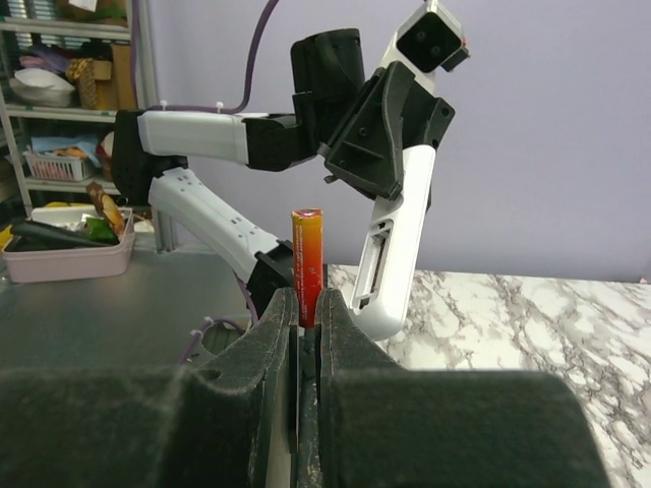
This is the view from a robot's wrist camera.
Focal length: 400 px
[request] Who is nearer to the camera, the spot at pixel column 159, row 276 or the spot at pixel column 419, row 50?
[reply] the spot at pixel column 419, row 50
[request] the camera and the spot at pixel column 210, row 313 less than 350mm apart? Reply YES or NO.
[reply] NO
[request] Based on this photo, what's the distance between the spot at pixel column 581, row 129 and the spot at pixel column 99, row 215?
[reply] 911mm
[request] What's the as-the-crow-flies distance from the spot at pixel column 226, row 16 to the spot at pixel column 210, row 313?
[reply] 485mm
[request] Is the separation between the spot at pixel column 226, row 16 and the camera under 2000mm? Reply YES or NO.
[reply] YES
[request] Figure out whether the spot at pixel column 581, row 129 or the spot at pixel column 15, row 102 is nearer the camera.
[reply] the spot at pixel column 581, row 129
